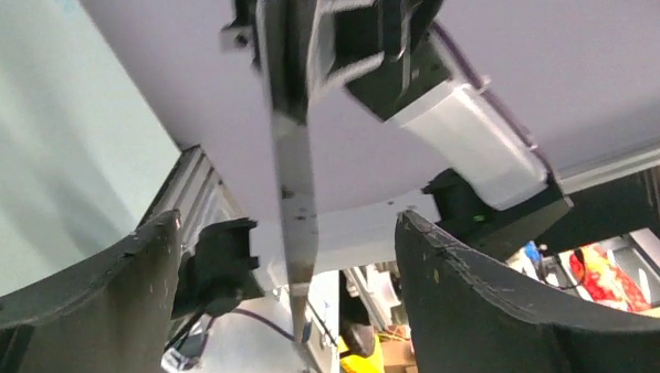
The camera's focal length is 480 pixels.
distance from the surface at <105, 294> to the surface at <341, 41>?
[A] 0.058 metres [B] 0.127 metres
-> [B]
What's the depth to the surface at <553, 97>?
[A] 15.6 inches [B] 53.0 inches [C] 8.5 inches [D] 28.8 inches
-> [D]
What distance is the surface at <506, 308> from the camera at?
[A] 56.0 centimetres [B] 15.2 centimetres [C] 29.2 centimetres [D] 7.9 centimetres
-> [D]
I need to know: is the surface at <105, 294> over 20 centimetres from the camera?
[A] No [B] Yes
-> [A]
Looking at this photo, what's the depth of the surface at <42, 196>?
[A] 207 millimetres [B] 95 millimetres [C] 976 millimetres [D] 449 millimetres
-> [D]
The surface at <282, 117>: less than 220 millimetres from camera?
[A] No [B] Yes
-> [B]
